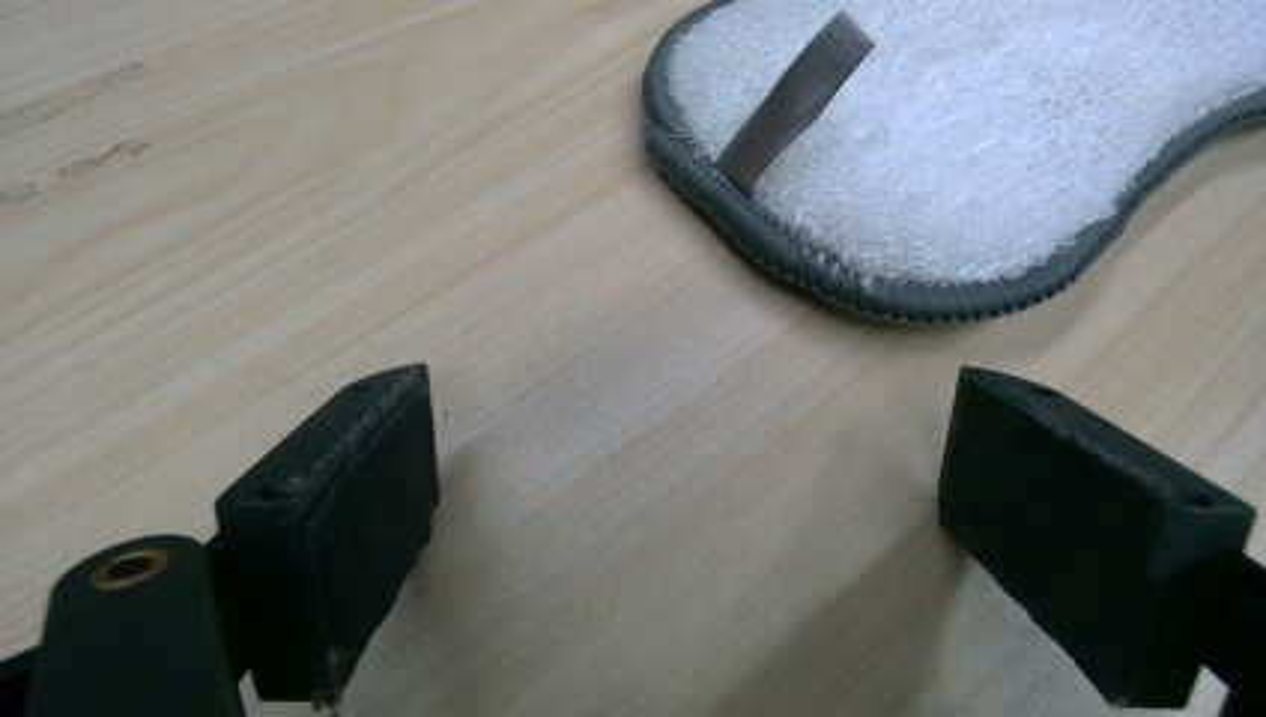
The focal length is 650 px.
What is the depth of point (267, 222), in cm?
13.0
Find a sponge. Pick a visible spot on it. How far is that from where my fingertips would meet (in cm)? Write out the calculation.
Where the fingertips would meet: pixel (688, 401), depth ≈ 11.4 cm
Sponge: pixel (1016, 115), depth ≈ 12.1 cm
Forward = object depth - fingertip depth = 12.1 - 11.4 = 0.7 cm
Right of the fingertips ≈ 6.3 cm
Down from the fingertips ≈ -5.3 cm
Straight-line distance = √(forward² + right² + down²) = √(0.7² + 6.3² + (-5.3)²) = 8.3 cm
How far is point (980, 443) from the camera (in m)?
0.082
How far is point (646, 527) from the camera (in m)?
0.102
